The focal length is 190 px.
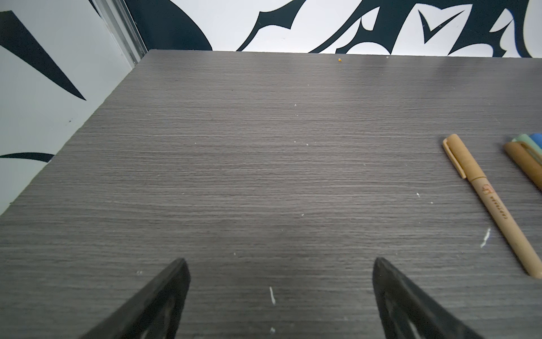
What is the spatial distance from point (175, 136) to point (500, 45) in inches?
25.45

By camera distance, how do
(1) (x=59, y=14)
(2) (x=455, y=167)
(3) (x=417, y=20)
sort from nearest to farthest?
(2) (x=455, y=167)
(1) (x=59, y=14)
(3) (x=417, y=20)

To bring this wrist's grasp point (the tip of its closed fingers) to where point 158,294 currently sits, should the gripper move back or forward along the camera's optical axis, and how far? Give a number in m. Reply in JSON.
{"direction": "back", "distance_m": 0.019}

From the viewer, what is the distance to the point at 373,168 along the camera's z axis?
206 mm

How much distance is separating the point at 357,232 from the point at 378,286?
0.247 ft

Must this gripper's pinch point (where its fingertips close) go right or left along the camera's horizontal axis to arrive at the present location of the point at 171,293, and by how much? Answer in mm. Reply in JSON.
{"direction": "left", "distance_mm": 46}

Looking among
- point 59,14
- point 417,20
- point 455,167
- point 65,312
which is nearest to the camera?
point 65,312

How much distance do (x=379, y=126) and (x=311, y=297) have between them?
20.6cm

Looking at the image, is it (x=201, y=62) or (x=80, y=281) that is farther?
(x=201, y=62)

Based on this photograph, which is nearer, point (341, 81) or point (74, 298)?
point (74, 298)

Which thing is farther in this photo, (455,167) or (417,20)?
(417,20)

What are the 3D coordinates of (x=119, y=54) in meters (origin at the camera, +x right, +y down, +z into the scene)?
(-0.310, -0.194, 0.367)

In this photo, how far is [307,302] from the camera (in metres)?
0.134

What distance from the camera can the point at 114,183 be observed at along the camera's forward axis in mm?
194

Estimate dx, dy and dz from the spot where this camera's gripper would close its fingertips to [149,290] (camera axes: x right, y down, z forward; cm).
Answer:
(-4.9, -0.5, -2.2)

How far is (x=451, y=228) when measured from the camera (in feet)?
0.549

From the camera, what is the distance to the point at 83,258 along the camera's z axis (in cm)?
15.1

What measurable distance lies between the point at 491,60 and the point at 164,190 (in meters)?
0.602

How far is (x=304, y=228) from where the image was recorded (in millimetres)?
167

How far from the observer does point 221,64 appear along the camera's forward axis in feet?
1.145

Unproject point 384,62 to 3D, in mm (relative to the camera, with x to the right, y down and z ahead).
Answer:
(203, -176, 359)

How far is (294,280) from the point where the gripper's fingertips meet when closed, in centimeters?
6.0

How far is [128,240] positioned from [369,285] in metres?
0.196

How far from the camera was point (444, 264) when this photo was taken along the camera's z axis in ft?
0.493

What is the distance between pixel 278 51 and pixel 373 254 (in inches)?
15.54

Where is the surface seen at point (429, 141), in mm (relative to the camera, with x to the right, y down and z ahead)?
(186, -24, 233)

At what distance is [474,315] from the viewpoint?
13.1 cm
